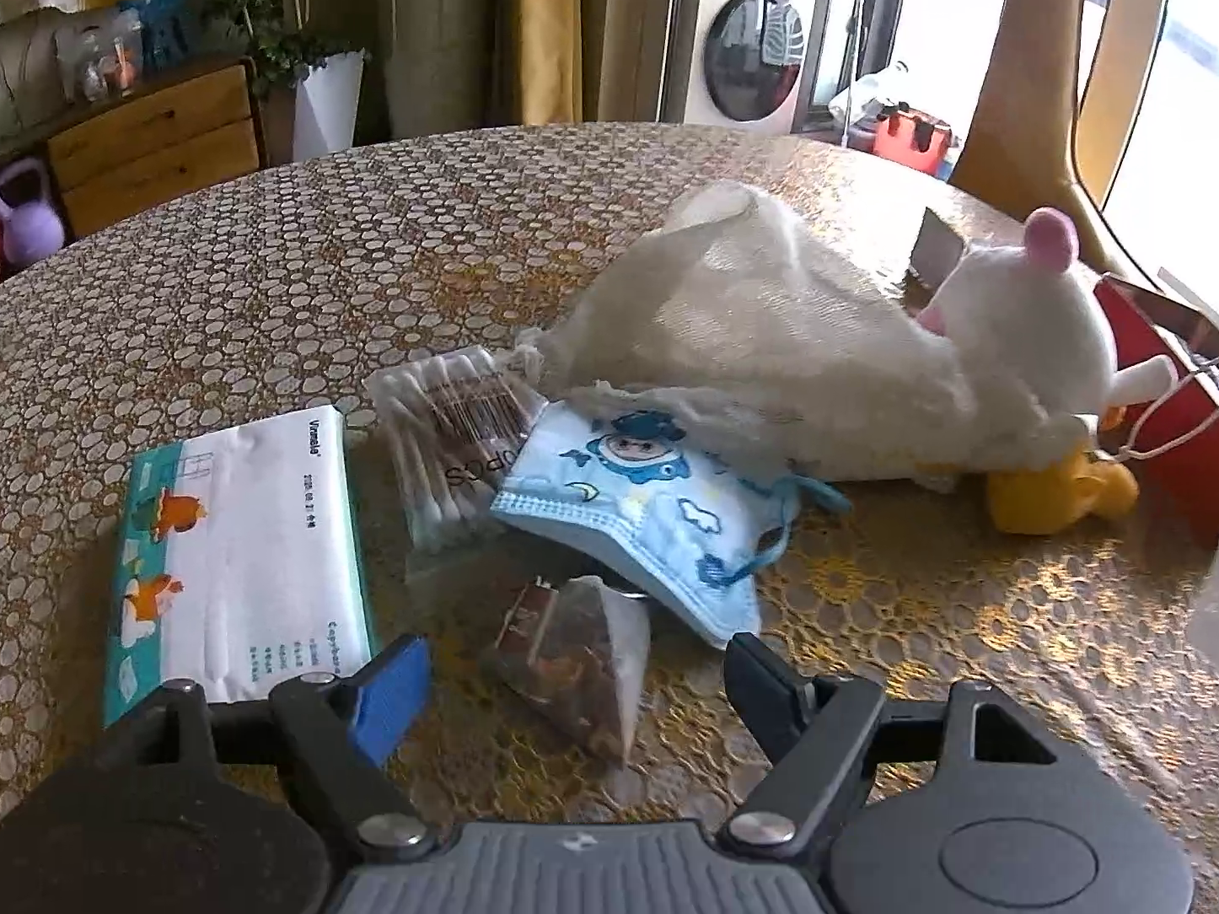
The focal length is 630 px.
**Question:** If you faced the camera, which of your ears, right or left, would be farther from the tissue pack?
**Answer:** Left.

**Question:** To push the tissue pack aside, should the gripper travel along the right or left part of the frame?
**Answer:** Left.

